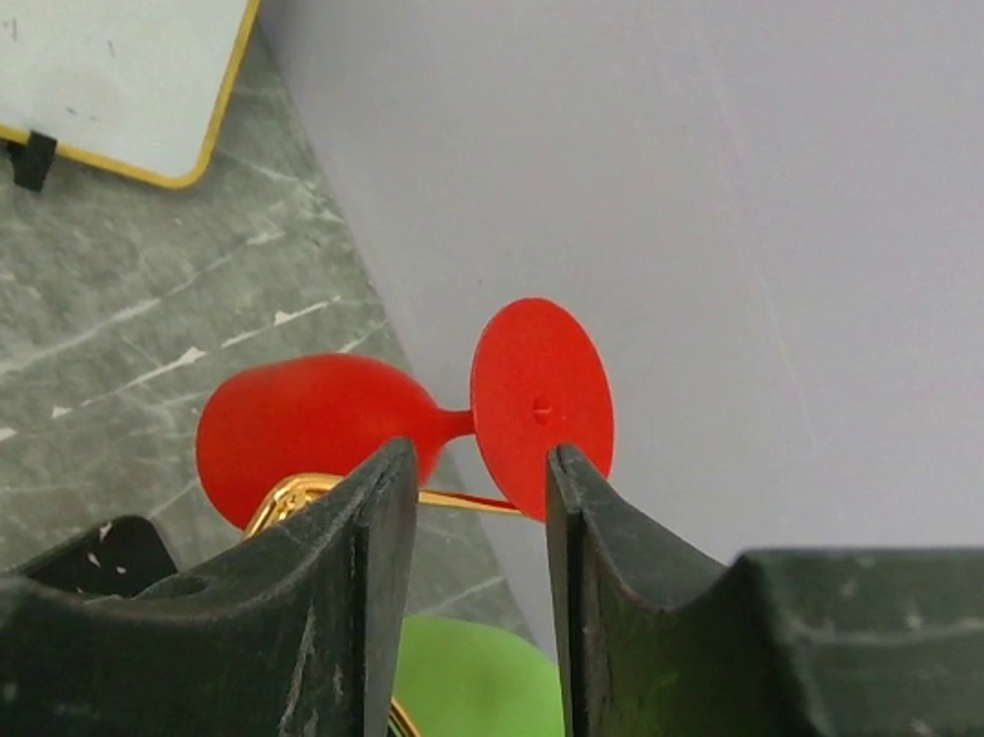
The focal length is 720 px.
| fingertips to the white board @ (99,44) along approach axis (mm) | 303 |
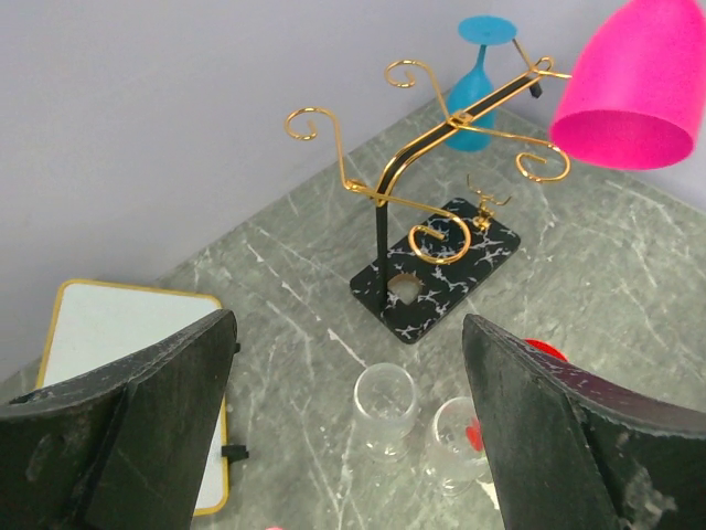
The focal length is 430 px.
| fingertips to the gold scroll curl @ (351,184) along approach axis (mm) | 247 |
